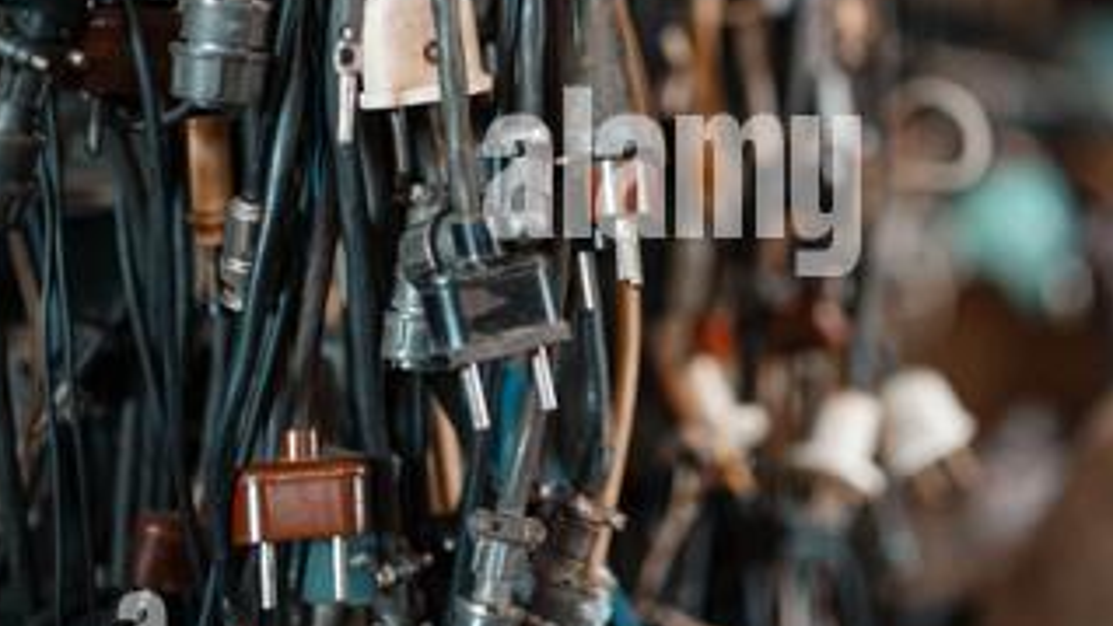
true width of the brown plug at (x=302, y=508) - 1.4 inches
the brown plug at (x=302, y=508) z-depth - 22.8 inches
